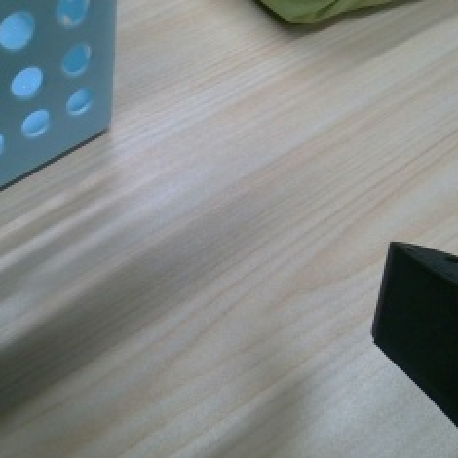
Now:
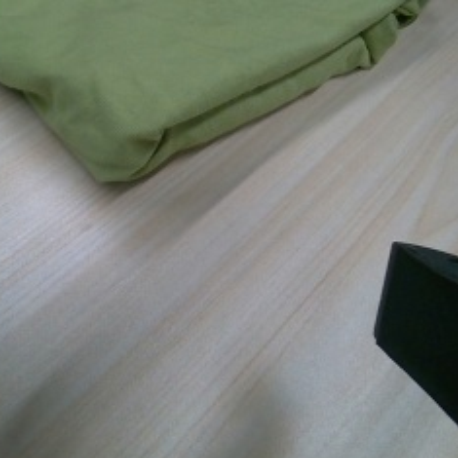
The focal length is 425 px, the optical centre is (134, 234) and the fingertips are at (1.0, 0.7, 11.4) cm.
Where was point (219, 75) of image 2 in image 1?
out of view
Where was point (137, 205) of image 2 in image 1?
[311, 47]
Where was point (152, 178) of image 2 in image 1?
[327, 29]
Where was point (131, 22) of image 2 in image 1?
out of view
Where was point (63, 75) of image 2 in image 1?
out of view
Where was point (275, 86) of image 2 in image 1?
out of view
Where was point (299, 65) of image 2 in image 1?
out of view
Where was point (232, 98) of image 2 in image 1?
out of view
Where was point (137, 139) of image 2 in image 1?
out of view
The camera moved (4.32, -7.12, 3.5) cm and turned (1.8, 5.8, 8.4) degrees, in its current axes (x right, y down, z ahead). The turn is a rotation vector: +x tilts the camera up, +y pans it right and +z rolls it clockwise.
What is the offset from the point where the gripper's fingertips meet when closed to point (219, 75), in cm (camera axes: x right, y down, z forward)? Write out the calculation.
Same point in image 1: out of view, so can't triangulate
Depth ~ 13.7 cm
Right of the camera = (x - centre x) * depth / focal length = (219 - 134) * 13.7 / 425 = 2.7 cm
Down from the camera = (y - centre y) * depth / focal length = (75 - 234) * 13.7 / 425 = -5.1 cm
From the fingertips = (right, down, depth) - fingertips = (2.7, -5.1, 13.7) - (1.0, 0.7, 11.4) = (1.7, -5.8, 2.3) cm
Between the fingers? no
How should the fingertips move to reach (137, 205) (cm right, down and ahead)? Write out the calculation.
Same point in image 1: (311, 47)
Lens distortion: small
Corrected for the turn = (311, 47) rotated by (-1.8, -5.8, -8.4) degrees = (234, 49)
Parallax in y = 49 - 205 = -156 px
Pixels from centre = 49 - 234 = -185 px
Depth = (focal length * move down - pixels from centre * move ahead) / parallax = (425 * (-7.12) - (-185) * 3.5) / (-156) = (-3026 - (-647.5)) / (-156) = -2378.5 / (-156) = 15.2 cm
Right of the camera = (x - centre x) * depth / focal length = (137 - 134) * 15.2 / 425 = 0.1 cm
Down from the camera = (y - centre y) * depth / focal length = (205 - 234) * 15.2 / 425 = -1.0 cm
From the fingertips = (right, down, depth) - fingertips = (0.1, -1.0, 15.2) - (1.0, 0.7, 11.4) = (-0.9, -1.7, 3.8) cm
Between the fingers? no
